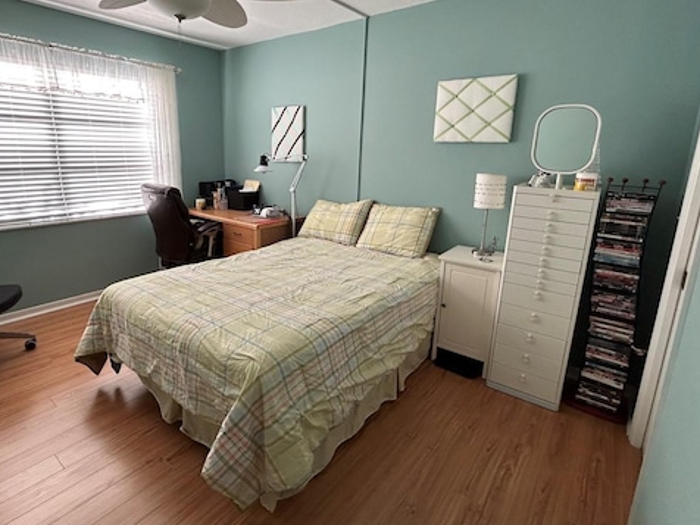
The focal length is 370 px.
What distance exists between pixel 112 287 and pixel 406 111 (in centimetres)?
244

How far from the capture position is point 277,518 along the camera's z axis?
60.7 inches

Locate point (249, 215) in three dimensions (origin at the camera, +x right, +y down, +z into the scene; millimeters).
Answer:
(-1046, -498, 3687)

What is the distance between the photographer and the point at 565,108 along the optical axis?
7.43 ft

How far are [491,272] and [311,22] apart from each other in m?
2.56

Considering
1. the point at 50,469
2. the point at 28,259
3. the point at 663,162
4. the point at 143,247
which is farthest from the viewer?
the point at 143,247

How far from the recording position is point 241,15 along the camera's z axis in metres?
1.98

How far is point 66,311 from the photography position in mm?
3121

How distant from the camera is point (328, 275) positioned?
236 centimetres

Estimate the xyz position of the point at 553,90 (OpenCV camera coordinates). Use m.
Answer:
(1.28, -1.11, 2.40)

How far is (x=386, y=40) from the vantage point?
9.54 ft

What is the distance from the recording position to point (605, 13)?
217cm

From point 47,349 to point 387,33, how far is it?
3.50m

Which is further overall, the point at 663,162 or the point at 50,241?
the point at 50,241

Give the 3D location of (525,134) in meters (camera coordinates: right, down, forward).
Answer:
(1.16, -0.87, 2.53)

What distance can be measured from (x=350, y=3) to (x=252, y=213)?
2.08 meters

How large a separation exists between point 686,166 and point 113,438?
3.27 metres

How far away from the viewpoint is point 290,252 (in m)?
2.89

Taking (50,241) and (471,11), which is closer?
(471,11)

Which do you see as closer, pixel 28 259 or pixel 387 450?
pixel 387 450

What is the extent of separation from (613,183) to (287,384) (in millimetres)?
2188

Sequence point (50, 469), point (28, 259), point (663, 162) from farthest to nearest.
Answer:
point (28, 259), point (663, 162), point (50, 469)

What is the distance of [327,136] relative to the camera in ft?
11.2
